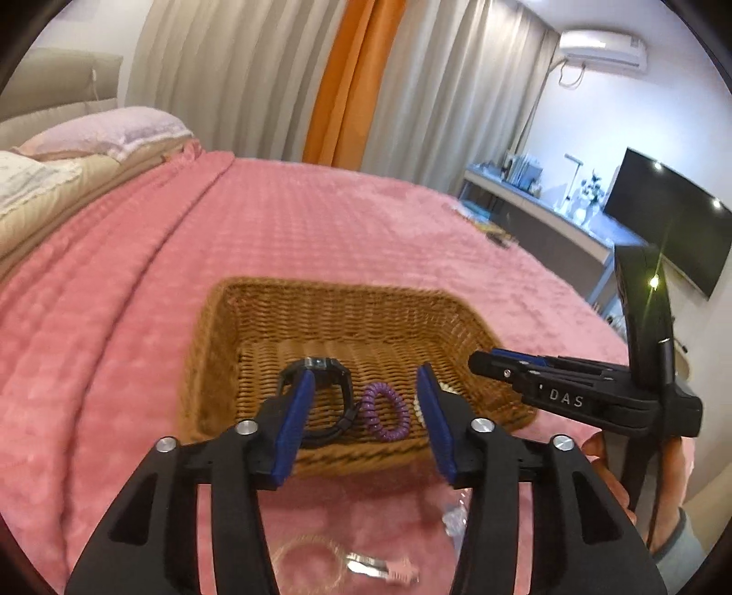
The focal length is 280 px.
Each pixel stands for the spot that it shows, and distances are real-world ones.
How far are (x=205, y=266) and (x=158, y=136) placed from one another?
728mm

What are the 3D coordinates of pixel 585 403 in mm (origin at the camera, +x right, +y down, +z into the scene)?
(112, 51, 105)

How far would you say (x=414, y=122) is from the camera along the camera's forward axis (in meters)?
1.710

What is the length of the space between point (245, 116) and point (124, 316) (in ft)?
5.644

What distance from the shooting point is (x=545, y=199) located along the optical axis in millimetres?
1813

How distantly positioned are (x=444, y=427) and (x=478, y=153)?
2.420 m

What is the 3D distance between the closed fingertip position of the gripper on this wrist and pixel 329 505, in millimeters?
117

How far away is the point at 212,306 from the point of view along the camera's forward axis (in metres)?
0.214

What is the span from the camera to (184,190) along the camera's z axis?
22.21 inches

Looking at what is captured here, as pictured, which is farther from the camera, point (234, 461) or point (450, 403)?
point (450, 403)

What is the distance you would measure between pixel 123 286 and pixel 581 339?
804 millimetres

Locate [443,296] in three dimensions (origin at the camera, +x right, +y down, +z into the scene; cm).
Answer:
(9.4, -0.8, 33.0)

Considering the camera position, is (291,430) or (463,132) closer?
(291,430)

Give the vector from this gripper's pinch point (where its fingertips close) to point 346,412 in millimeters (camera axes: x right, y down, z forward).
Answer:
(-14, 46, 66)

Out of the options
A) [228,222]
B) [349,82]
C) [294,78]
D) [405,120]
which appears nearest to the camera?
[228,222]

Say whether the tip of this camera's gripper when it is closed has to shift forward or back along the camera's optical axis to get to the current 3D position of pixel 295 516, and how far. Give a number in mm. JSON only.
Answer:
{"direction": "forward", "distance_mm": 19}

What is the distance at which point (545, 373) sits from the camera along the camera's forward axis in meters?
0.134

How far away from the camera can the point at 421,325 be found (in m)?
0.333

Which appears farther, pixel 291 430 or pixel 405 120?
pixel 405 120

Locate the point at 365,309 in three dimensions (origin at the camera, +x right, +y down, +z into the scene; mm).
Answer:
(0, 7, 303)

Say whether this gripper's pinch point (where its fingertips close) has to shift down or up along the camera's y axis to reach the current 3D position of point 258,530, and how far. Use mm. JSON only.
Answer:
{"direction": "down", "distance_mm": 16}

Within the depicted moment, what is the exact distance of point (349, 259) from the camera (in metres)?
0.471

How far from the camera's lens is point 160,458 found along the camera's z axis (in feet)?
0.187

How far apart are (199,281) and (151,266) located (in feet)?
0.307

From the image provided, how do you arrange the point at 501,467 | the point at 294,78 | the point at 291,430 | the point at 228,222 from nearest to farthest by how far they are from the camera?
1. the point at 501,467
2. the point at 291,430
3. the point at 228,222
4. the point at 294,78

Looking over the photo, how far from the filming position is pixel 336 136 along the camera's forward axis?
162.1cm

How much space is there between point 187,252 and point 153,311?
148mm
